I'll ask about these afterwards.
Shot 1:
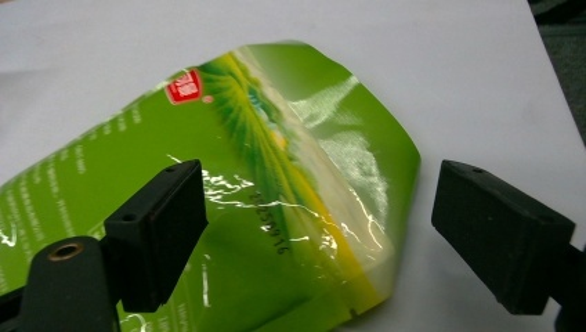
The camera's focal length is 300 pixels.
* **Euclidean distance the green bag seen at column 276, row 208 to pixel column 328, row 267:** 1.1 in
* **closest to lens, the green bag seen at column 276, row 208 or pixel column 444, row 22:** the green bag seen at column 276, row 208
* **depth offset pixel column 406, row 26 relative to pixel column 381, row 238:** 2.6 in
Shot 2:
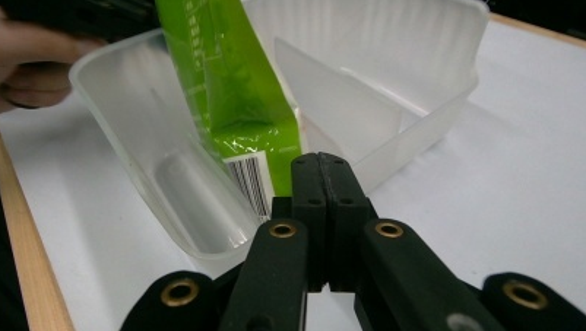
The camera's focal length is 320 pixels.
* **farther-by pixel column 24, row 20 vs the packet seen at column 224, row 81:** 1.4 in
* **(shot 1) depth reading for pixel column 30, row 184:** 5.5 in
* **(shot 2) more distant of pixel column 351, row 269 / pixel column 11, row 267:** pixel column 11, row 267
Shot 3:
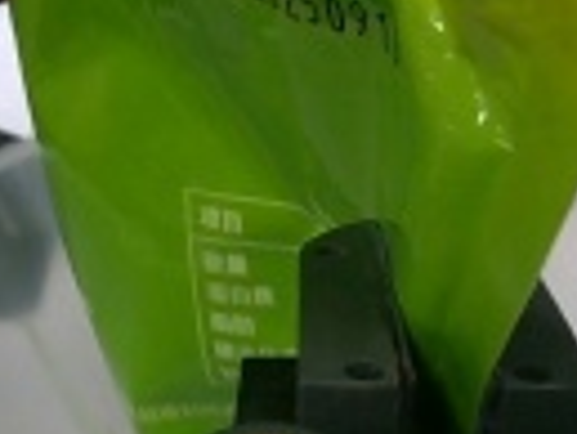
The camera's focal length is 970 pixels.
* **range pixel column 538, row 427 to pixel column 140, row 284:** 3.4 in
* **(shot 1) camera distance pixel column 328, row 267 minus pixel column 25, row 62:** -7.2 in
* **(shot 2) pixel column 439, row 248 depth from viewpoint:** 7.6 in
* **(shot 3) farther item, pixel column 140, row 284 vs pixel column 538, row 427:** pixel column 140, row 284
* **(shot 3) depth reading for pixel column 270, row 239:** 5.0 in
